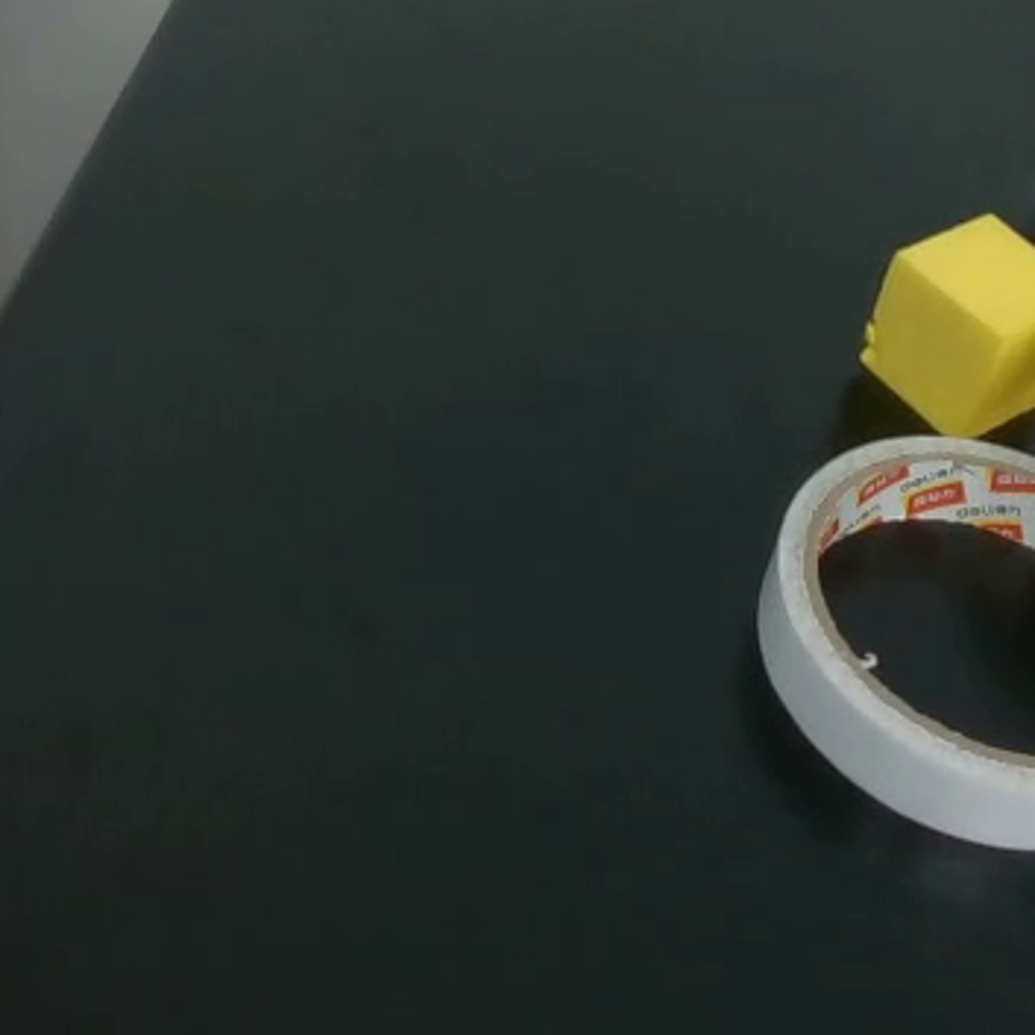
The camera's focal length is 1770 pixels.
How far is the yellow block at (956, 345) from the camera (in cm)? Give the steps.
Physical size: about 4.8 cm
Edge pixels: (909, 404), (1034, 248)
Size in the image = sqrt((1034 - 909)^2 + (404 - 248)^2) = 200 px
Distance = focal length * physical size / size in the image = 1770 * 4.8 / 200 = 42.5 cm
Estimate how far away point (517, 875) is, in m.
0.316
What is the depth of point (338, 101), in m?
0.488
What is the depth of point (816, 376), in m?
0.439
